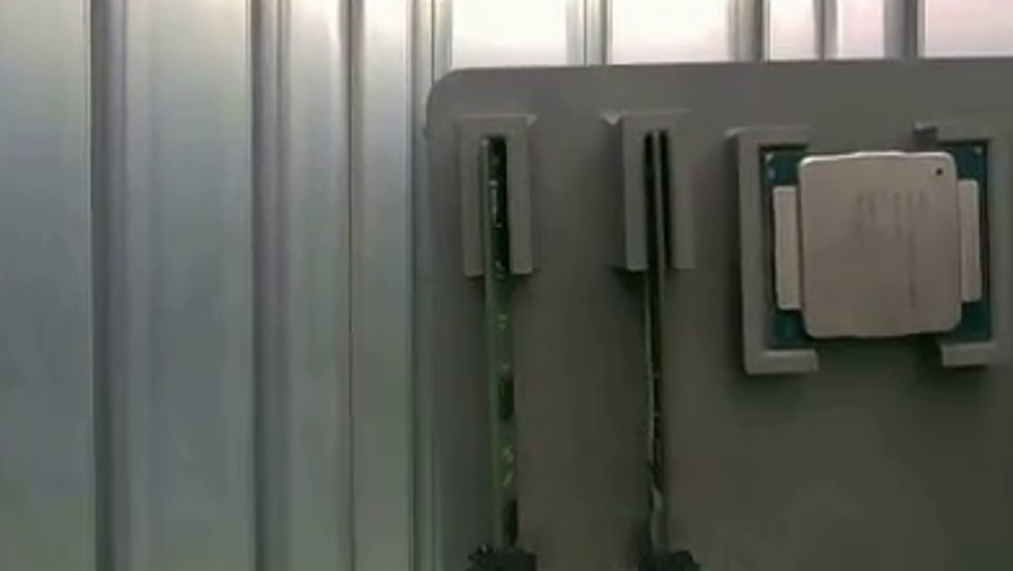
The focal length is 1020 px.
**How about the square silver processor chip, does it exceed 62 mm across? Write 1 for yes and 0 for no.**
0

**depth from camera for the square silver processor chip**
237 mm.

